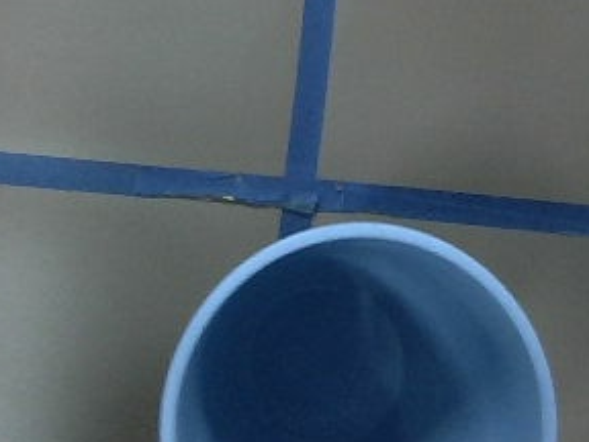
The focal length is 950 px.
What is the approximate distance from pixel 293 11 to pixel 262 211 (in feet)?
0.21

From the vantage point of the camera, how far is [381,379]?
0.29 metres

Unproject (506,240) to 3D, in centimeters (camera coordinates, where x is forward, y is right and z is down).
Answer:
(29.6, 6.6, 0.6)

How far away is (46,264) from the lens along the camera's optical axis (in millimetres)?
291

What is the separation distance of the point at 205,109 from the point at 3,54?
6.4cm

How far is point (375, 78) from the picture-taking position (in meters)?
0.30

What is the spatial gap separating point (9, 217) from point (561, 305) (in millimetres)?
171

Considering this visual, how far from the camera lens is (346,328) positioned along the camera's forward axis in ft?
0.94

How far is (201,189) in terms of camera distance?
0.963ft

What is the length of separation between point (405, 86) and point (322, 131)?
30 mm

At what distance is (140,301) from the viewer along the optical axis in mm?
292

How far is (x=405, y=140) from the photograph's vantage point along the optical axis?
0.30m

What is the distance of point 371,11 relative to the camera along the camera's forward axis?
0.30 meters

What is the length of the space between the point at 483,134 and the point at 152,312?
0.12m

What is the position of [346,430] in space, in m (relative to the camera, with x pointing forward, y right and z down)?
(0.286, 0.016, 0.062)

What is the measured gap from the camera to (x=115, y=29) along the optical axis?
0.962 ft

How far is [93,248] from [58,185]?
22 millimetres

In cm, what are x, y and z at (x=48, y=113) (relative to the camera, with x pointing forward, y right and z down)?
(29.2, -7.5, -3.3)
